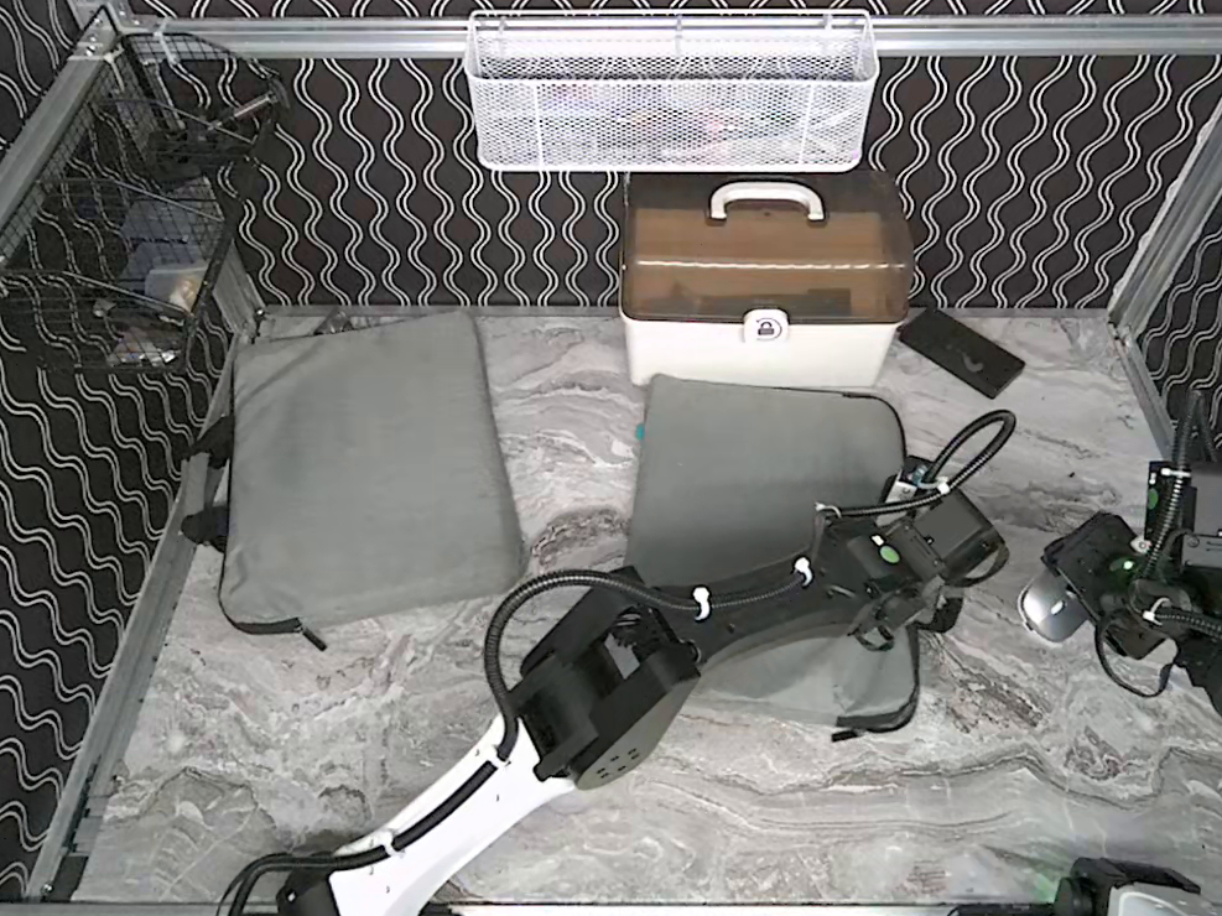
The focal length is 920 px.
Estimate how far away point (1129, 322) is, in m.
1.248
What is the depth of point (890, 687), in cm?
87.9
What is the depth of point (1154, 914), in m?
0.614
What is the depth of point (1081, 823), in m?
0.831
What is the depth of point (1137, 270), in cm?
120.9
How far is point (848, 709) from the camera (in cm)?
86.9
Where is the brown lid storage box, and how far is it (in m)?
(753, 277), 0.982 m
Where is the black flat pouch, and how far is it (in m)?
(966, 357), 1.155 m
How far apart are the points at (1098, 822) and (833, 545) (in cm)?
39.3
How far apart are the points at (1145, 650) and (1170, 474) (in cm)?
18.5
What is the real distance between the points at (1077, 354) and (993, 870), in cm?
66.2
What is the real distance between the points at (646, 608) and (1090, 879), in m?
0.403
